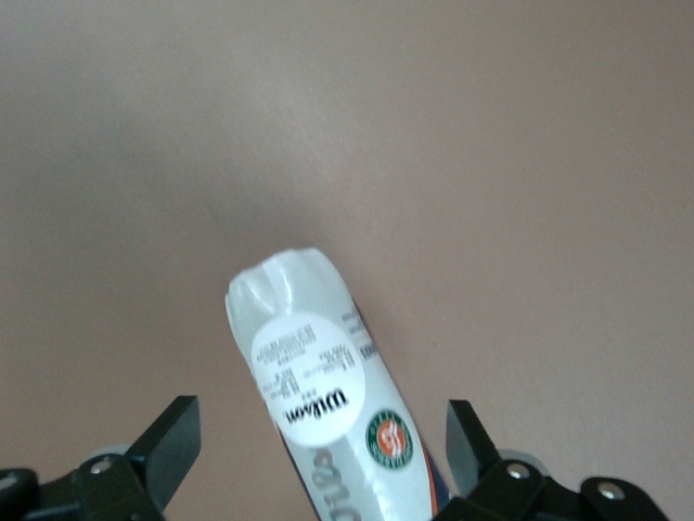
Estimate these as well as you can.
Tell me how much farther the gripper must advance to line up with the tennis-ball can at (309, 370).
2.1 in.

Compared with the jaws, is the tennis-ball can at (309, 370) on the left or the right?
Left.

